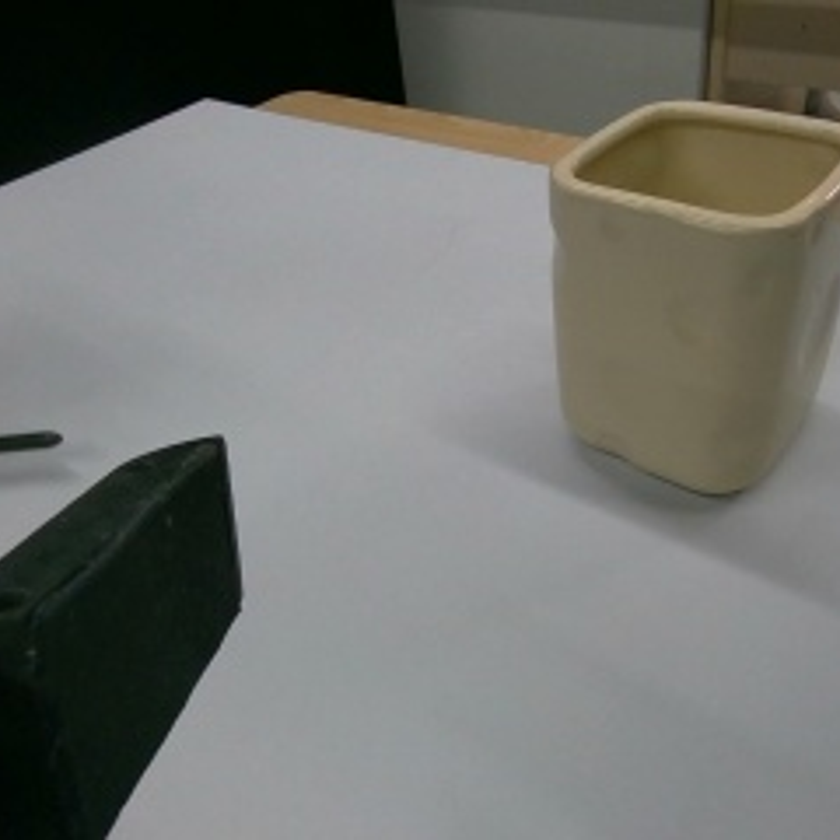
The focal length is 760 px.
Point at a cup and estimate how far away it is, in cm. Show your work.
Location: (705, 155)
Endpoints: (647, 470), (724, 107)
Span in pixels = sqrt((724 - 647)^2 + (470 - 107)^2) = 371 px
Physical span ≈ 12.5 cm
Depth = focal length * physical span / span in pixels = 760 * 12.5 / 371 = 25.6 cm
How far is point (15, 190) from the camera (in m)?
0.542
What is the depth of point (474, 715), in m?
0.213
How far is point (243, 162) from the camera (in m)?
0.543
